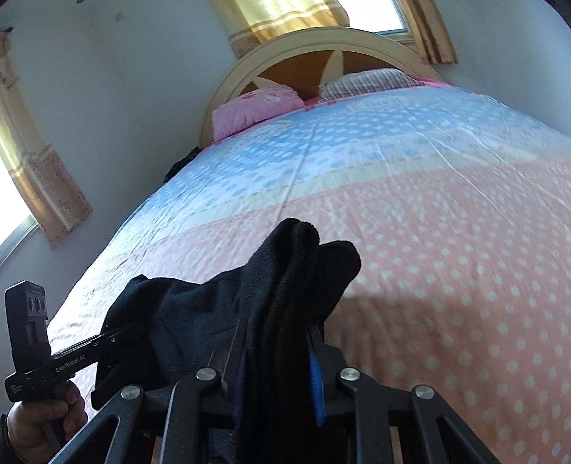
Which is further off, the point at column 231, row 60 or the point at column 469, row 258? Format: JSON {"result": "point at column 231, row 60"}
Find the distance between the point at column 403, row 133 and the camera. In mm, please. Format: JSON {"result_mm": 515}
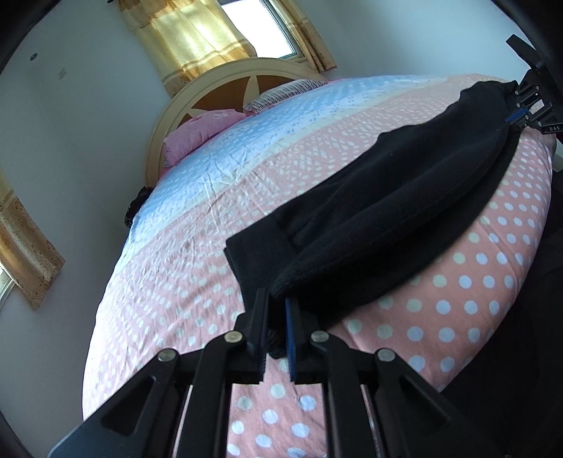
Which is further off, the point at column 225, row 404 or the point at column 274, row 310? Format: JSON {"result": "point at column 274, row 310"}
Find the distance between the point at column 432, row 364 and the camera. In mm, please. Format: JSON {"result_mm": 77}
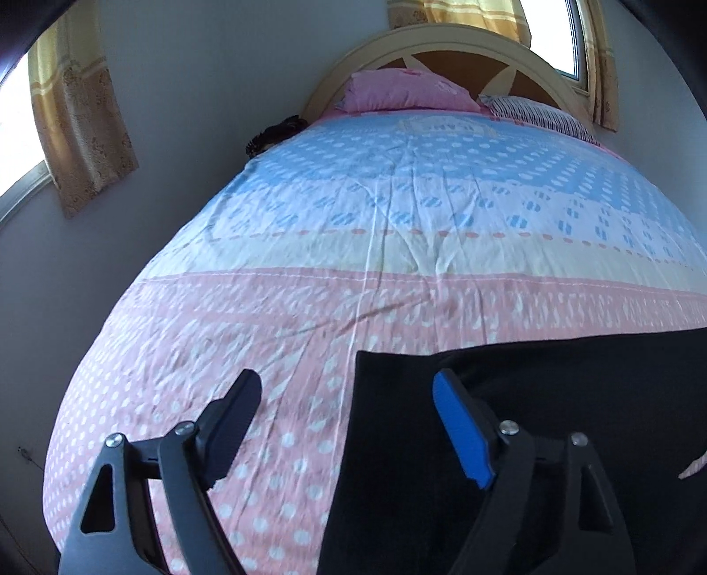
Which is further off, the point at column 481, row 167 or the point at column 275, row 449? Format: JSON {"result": "point at column 481, row 167"}
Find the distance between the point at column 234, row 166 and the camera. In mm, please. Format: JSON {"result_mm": 1498}
